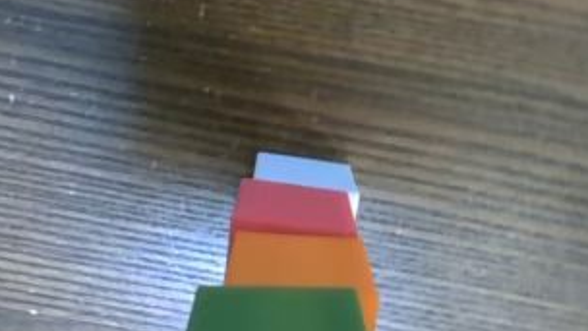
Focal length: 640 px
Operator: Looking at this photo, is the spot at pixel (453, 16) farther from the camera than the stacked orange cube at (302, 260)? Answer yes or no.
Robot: yes
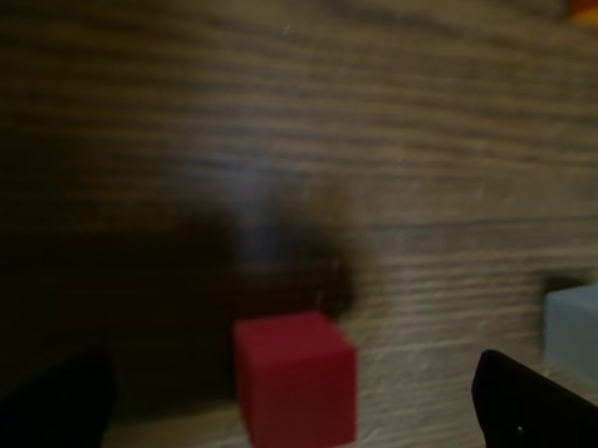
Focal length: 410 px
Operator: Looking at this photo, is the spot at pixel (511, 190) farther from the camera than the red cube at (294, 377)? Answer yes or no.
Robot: yes
